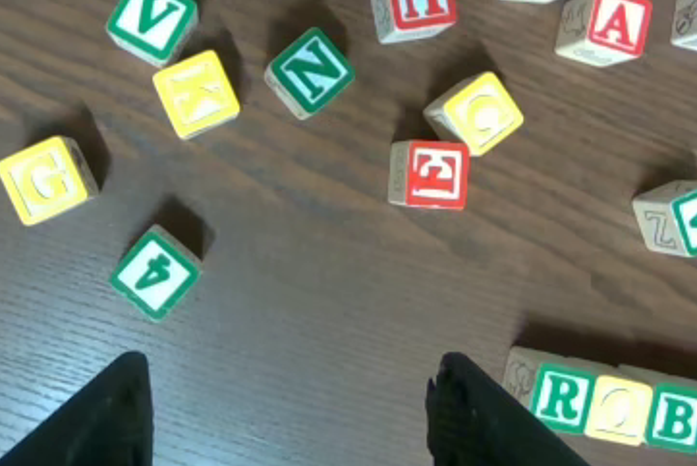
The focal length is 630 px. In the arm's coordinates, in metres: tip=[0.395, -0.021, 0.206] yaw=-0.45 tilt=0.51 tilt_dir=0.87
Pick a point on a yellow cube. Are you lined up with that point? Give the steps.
Yellow cube: at (194, 86)
Going straight down, the gripper lands at: (222, 251)
Error right in the image ≈ -0.015 m
Error up in the image ≈ 0.075 m
Image right, in the arm's axes = (cos(yaw), sin(yaw)) = (cos(-0.45), sin(-0.45)) = (0.900, -0.435)
Image up, in the arm's axes = (-sin(yaw), cos(yaw)) = (0.435, 0.900)
Move = error right * image right + error up * image up = -0.015 * (0.900, -0.435) + 0.075 * (0.435, 0.900) = (0.019, 0.074) m
New position = tip + move = (0.395, -0.021) + (0.019, 0.074) = (0.414, 0.053) m
Distance to move = sqrt(0.019^2 + 0.074^2) = 0.076 m
Lined up (within 0.02 m)? 0.076 >= 0.02, so no
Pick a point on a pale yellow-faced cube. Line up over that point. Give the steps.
Pale yellow-faced cube: at (472, 115)
Going straight down, the gripper lands at: (222, 251)
Error right in the image ≈ 0.112 m
Error up in the image ≈ 0.066 m
Image right, in the arm's axes = (cos(yaw), sin(yaw)) = (cos(-0.45), sin(-0.45)) = (0.900, -0.435)
Image up, in the arm's axes = (-sin(yaw), cos(yaw)) = (0.435, 0.900)
Move = error right * image right + error up * image up = 0.112 * (0.900, -0.435) + 0.066 * (0.435, 0.900) = (0.130, 0.011) m
New position = tip + move = (0.395, -0.021) + (0.130, 0.011) = (0.525, -0.010) m
Distance to move = sqrt(0.130^2 + 0.011^2) = 0.130 m
Lined up to begin with (within 0.02 m)? 0.130 >= 0.02, so no
